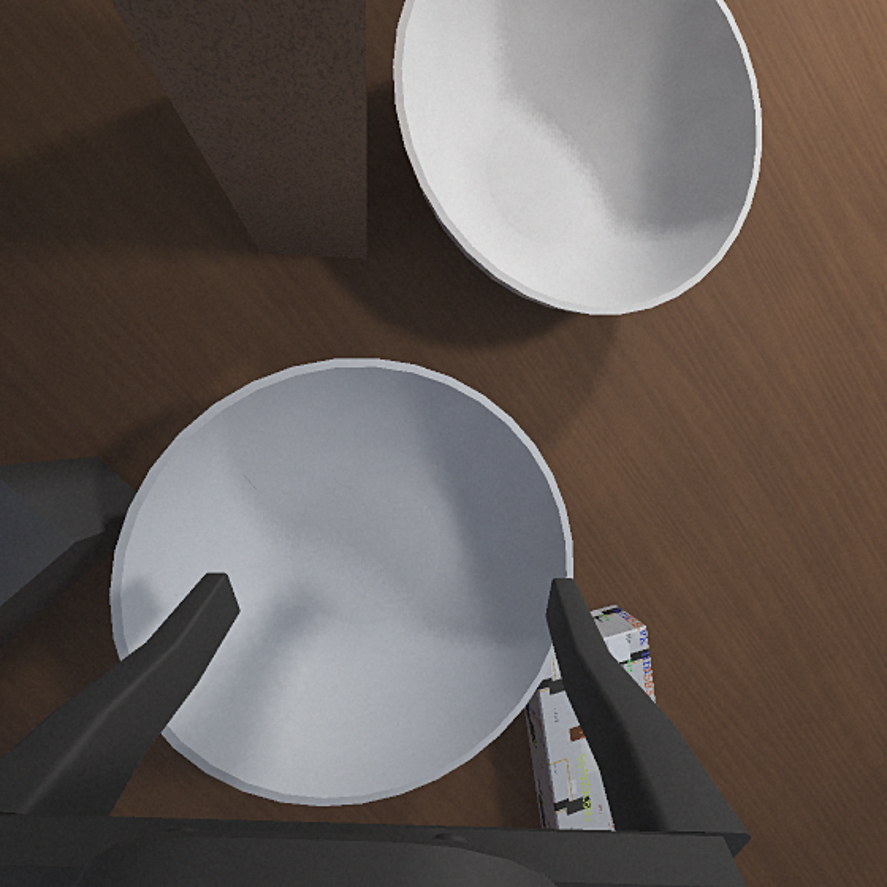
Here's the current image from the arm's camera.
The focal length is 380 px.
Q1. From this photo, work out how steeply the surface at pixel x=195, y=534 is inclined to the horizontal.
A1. 48 deg

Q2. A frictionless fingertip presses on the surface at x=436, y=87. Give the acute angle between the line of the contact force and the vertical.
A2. 49 deg

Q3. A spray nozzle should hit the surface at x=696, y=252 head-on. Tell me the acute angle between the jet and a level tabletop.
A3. 24 deg

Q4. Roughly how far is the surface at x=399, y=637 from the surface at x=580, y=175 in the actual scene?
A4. 242 mm

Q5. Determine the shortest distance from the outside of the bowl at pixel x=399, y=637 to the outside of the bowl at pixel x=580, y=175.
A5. 40 mm

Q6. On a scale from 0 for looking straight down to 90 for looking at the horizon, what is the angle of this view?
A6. 11 deg

